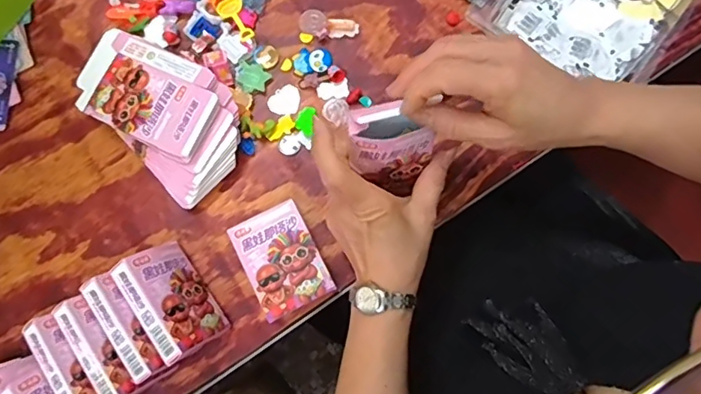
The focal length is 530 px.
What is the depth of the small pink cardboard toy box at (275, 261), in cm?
48.1
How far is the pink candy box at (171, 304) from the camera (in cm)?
45.7
